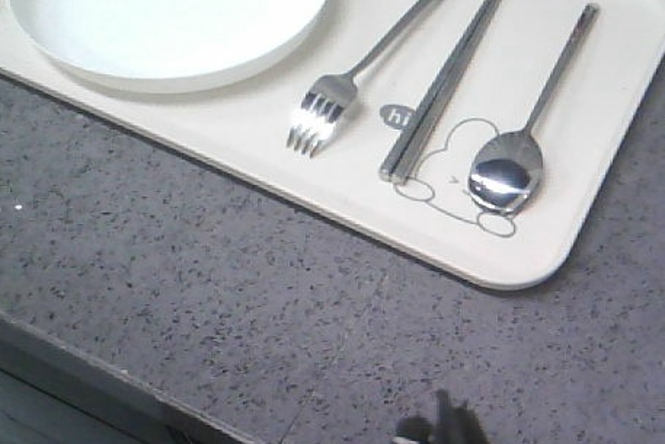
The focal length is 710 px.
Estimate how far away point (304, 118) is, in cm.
38.6
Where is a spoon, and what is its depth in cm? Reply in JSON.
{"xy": [505, 179], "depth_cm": 37.6}
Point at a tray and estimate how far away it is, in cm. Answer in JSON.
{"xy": [233, 125], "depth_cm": 38.8}
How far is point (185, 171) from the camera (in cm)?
37.1
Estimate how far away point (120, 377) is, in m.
0.307
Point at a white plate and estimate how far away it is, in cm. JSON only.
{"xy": [149, 16], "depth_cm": 42.7}
